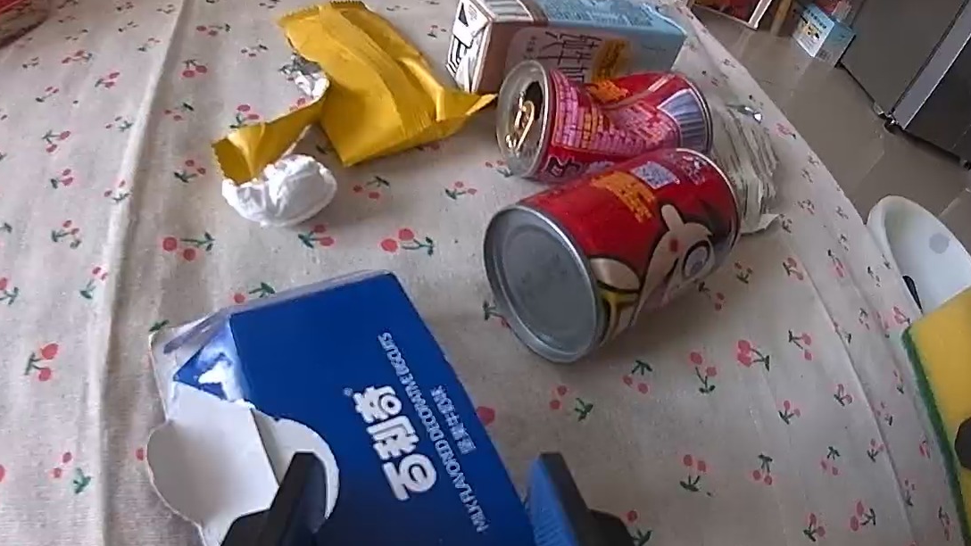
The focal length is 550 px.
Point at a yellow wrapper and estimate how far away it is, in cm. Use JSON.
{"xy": [373, 87], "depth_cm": 21.4}
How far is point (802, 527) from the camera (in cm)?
15.7
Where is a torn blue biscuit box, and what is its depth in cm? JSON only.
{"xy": [386, 475], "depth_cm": 11.2}
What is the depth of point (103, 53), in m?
0.226
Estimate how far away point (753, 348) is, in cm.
19.4
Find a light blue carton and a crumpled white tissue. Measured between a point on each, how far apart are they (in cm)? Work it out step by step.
Light blue carton: at (565, 38), depth ≈ 21.8 cm
Crumpled white tissue: at (284, 190), depth ≈ 17.0 cm
Offset across the image ≈ 13.9 cm
Depth offset = 21.8 - 17.0 = 4.8 cm
Straight-line distance = √(offset across the image² + depth offset²) = √(13.9² + 4.8²) = 14.7 cm
